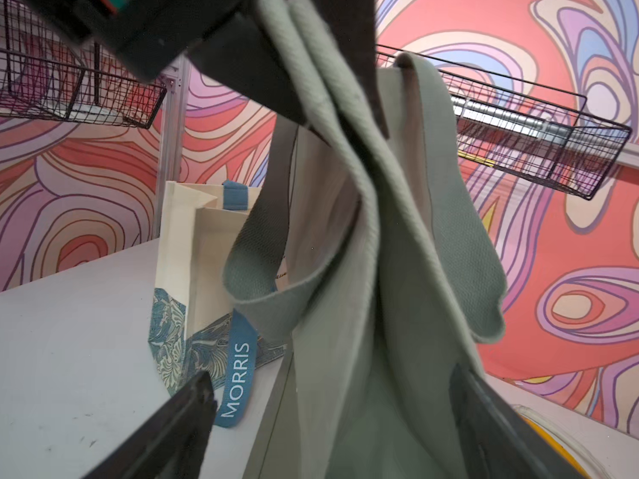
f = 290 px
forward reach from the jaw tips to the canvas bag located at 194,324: 0.194 m
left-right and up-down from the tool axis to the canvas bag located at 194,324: 0.177 m left, 0.170 m down
